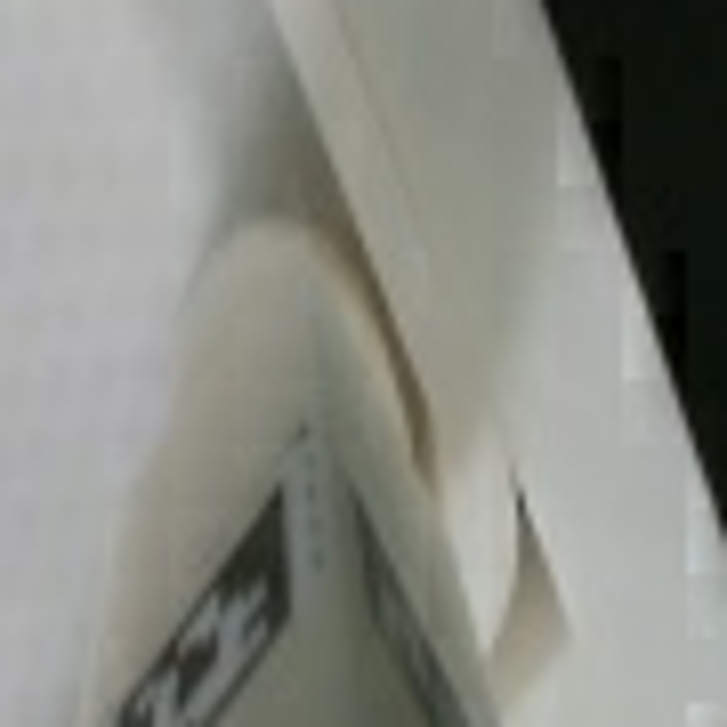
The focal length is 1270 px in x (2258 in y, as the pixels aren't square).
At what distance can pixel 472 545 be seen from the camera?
0.166 metres

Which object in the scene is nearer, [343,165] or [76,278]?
[343,165]

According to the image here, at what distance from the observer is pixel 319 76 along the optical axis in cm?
15.9

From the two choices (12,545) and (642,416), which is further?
(12,545)

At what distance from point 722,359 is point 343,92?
69 mm

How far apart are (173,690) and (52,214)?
0.280 feet

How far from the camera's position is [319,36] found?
15.8cm

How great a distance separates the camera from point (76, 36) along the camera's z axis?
0.178 metres

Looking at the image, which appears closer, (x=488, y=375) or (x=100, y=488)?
(x=488, y=375)

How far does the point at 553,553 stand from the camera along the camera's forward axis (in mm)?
169

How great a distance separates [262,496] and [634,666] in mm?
75

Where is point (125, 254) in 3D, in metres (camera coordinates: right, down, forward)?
(-0.034, -0.009, 0.183)

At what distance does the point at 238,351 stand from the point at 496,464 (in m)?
0.038

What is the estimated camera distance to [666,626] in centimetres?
17.1

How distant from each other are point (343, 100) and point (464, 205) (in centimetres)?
1.7

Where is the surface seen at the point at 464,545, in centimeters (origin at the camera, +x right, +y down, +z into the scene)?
(1.3, 1.3, 16.5)

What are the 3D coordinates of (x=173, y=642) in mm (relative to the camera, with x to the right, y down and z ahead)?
(-17, 14, 112)

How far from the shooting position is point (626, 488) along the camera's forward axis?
167 mm

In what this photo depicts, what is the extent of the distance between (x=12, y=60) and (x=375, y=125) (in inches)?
2.11

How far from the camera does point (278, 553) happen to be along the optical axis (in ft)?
0.335

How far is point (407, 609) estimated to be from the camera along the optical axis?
106 millimetres
